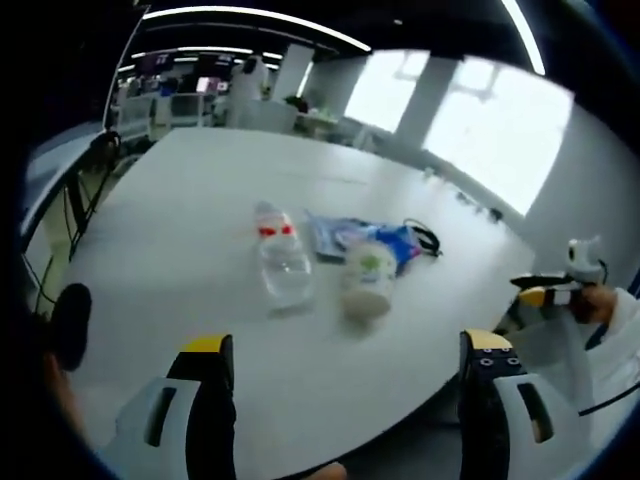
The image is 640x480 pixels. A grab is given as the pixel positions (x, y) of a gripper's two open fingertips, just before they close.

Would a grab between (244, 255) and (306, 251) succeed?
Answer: Yes

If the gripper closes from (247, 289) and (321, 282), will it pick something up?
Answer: No

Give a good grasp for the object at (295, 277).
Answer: [[243, 238], [307, 255]]

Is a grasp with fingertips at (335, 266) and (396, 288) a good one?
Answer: Yes

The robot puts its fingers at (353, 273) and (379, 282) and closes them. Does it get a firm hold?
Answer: No

